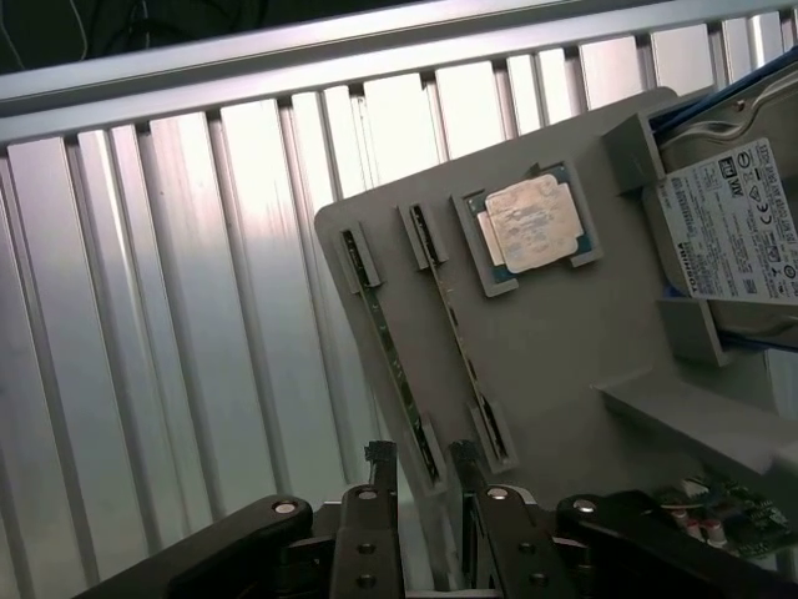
> Tell me the width of the square silver CPU in the real world. [centimeters] Tell me briefly.
My estimate is 5.0 centimetres.
> When you look at this picture and think about how far things are from the camera, which would you say is nearer, the grey hard drive or the square silver CPU? Tell me briefly.
The grey hard drive is closer.
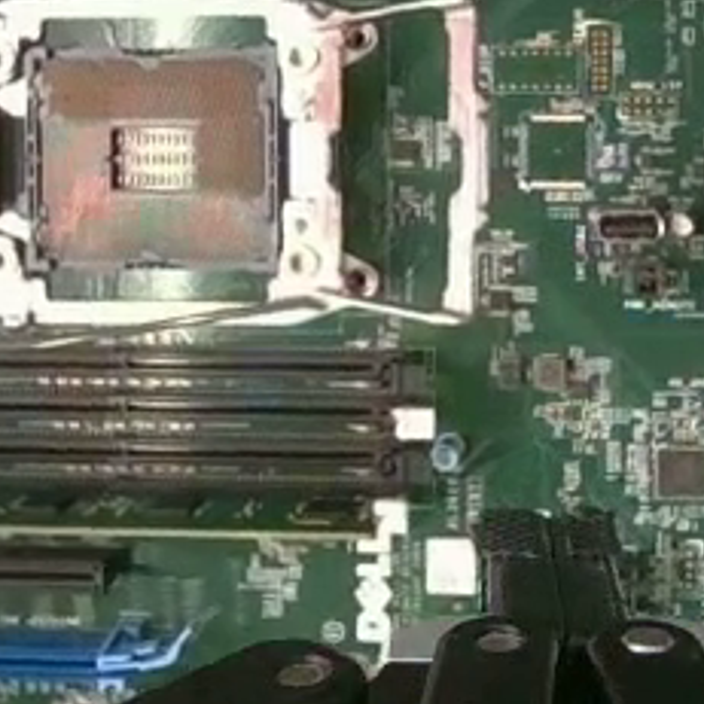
> Tell me the width of the empty CPU socket in the real world. [centimeters] Tell me briefly.
My estimate is 5.6 centimetres.
